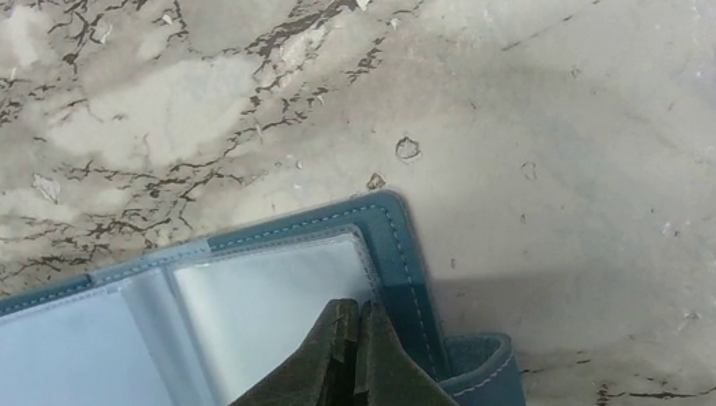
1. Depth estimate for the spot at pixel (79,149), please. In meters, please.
0.181 m.
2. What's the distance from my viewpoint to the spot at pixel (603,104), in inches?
4.8 in.
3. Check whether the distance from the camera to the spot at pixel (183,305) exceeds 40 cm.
No.
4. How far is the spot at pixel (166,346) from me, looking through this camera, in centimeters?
17.8 cm.
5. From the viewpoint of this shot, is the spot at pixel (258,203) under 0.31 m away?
Yes.
